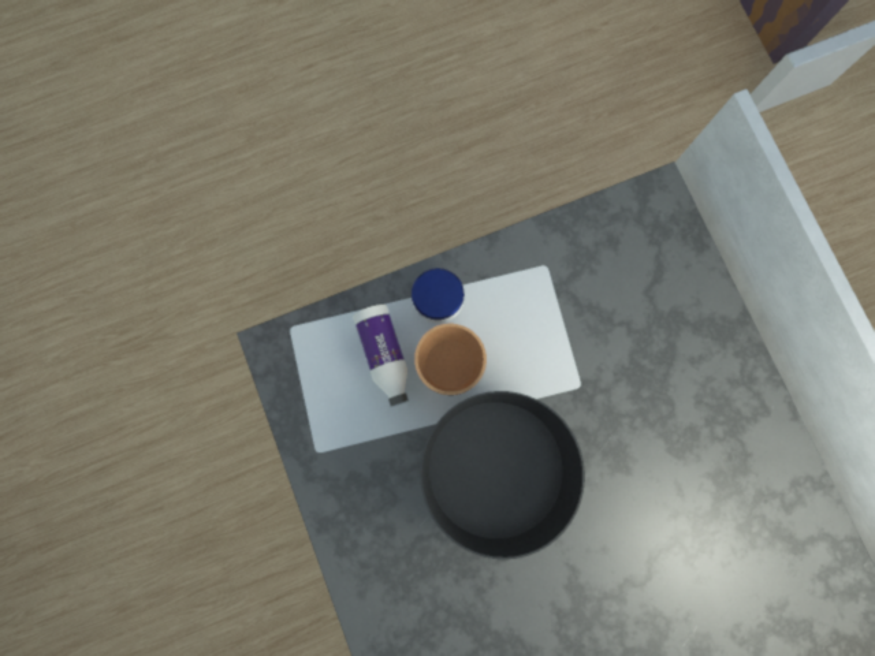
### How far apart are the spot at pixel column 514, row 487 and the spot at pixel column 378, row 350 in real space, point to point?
29.9 cm

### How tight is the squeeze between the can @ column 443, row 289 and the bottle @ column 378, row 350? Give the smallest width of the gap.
4.0 cm

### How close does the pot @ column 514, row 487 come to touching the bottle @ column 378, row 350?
6.1 cm

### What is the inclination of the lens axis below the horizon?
80°

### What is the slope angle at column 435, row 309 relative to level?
2°

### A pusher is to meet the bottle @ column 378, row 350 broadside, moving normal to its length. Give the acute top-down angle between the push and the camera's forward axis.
71°

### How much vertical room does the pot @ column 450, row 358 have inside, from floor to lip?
7.9 cm

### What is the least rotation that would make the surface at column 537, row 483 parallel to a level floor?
0°

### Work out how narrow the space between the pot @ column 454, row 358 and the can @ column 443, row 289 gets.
1.9 cm

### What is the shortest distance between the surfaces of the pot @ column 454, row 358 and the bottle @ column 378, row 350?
1.7 cm

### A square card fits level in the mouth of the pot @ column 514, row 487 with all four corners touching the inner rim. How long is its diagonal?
22.3 cm

